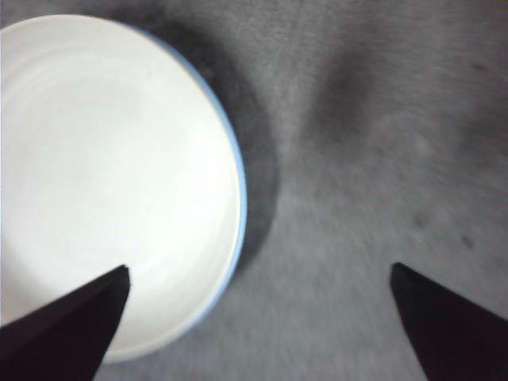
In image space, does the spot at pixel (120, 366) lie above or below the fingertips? Below.
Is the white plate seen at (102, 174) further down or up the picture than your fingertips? Up.
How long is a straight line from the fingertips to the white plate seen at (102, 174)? 5.8 in.
